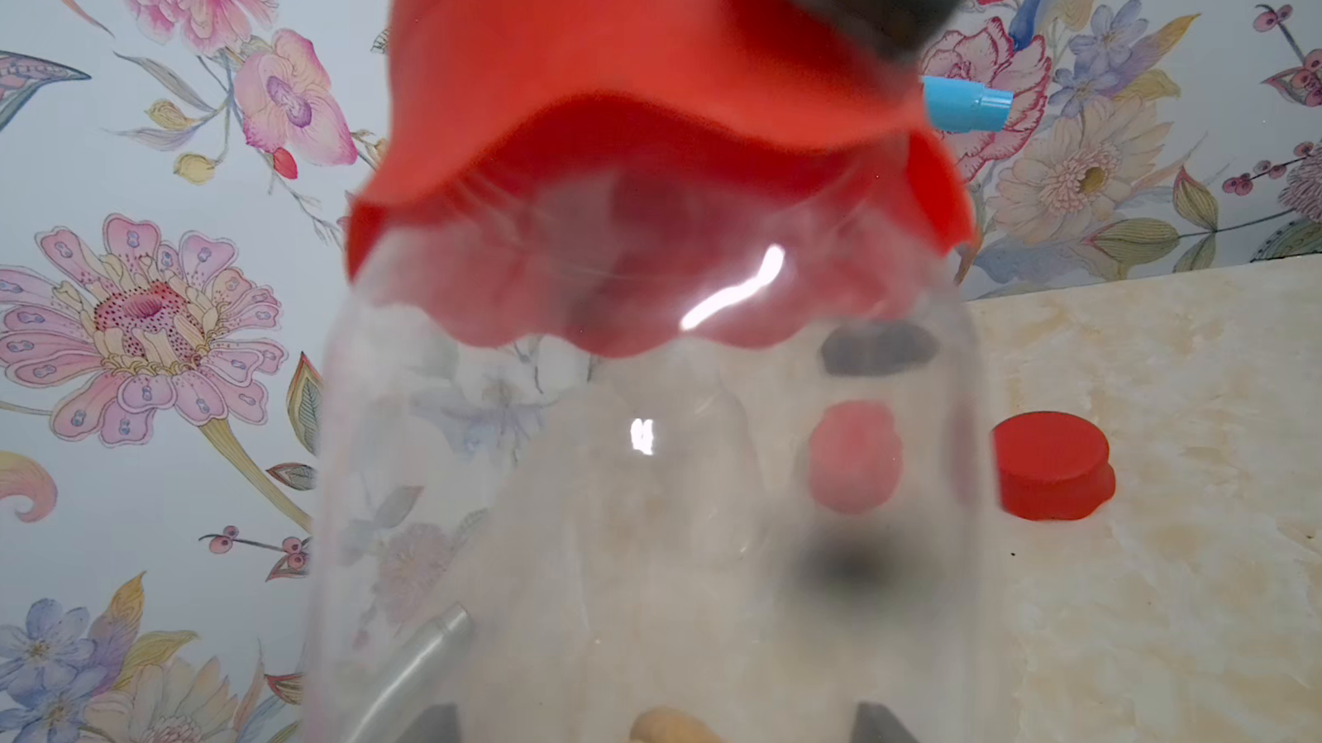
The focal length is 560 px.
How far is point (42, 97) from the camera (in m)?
0.333
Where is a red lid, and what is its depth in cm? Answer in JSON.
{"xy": [1055, 473], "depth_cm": 33.8}
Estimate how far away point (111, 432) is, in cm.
35.2
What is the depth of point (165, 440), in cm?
37.4
